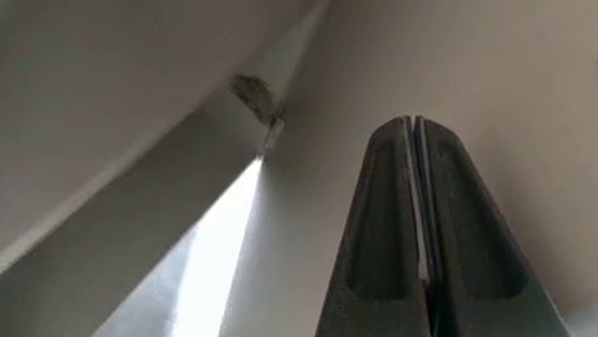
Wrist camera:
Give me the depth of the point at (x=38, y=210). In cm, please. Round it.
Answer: approximately 31 centimetres
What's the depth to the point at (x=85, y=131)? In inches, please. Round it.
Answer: approximately 13 inches
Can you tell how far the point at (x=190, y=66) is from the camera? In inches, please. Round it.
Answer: approximately 16 inches
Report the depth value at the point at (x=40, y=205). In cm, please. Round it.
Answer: approximately 31 centimetres
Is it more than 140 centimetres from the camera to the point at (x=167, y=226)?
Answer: no
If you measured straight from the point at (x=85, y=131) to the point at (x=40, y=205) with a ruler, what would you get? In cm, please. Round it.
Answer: approximately 5 centimetres
